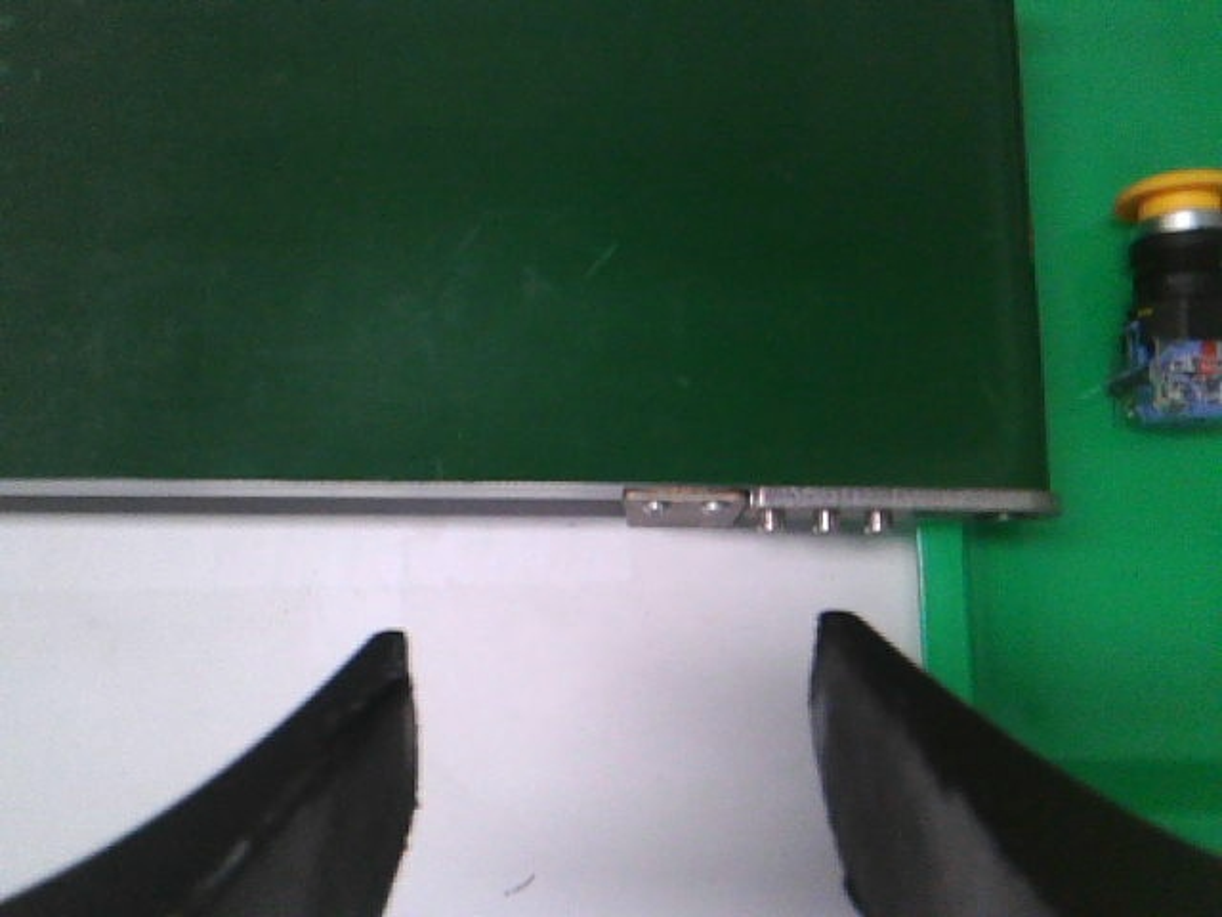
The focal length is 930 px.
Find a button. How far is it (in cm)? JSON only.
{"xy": [1165, 304], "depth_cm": 28.3}
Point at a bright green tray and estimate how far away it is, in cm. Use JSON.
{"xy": [1100, 650], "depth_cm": 27.2}
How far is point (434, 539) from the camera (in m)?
0.292
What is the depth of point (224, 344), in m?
0.259
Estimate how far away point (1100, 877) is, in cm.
6.4
